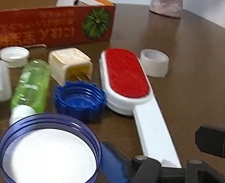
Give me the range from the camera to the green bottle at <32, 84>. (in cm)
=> 24.8
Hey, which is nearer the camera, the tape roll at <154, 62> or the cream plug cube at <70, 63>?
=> cream plug cube
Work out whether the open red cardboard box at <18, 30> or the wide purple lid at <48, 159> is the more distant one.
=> open red cardboard box
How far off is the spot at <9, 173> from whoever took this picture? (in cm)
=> 13.0
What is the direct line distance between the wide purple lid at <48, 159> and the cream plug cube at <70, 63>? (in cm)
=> 16.7
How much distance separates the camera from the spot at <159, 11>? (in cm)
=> 75.1
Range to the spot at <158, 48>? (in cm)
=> 48.2
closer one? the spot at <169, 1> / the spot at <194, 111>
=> spot at <194, 111>
